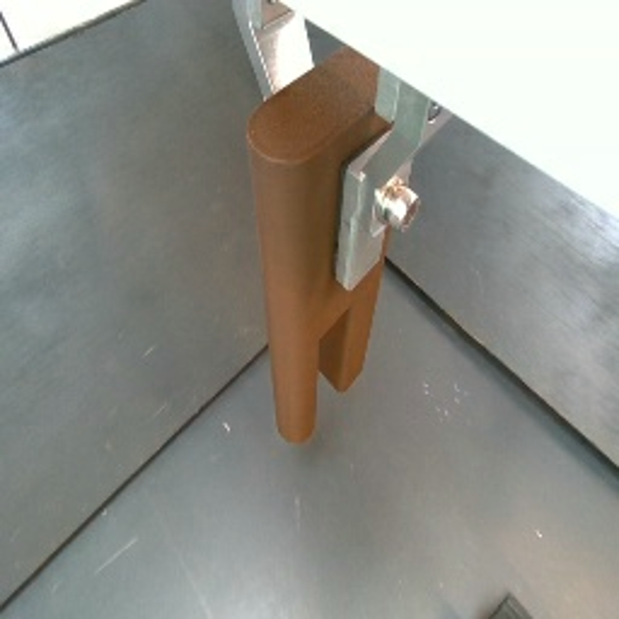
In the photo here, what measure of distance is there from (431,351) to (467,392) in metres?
0.038

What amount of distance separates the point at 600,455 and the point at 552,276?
4.13 inches

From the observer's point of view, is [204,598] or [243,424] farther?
[243,424]

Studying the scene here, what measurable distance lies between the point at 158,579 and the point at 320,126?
24.1 centimetres

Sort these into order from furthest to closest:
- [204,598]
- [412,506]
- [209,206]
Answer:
[209,206] > [412,506] > [204,598]

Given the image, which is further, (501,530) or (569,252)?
(569,252)

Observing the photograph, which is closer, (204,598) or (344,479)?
(204,598)

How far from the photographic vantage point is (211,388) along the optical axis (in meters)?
0.297

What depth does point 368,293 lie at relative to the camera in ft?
0.610

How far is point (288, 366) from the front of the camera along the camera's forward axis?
179mm

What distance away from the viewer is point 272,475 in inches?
10.94

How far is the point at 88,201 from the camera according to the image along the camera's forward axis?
0.250 meters

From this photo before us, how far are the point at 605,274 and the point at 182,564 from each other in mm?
333

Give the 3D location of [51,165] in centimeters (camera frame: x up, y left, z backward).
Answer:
(7.0, 15.9, -23.9)

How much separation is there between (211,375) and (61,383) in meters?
0.100

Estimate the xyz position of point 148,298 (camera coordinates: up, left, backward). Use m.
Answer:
(0.007, 0.110, -0.271)

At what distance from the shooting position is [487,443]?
0.284 meters

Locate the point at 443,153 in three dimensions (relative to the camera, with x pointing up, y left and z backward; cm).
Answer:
(10.5, -12.4, -33.1)

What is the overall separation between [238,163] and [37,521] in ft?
0.762

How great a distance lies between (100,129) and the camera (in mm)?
251

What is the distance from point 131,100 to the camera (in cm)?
25.9

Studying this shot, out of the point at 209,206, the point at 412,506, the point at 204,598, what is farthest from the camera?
the point at 209,206

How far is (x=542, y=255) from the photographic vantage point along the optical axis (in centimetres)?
28.9
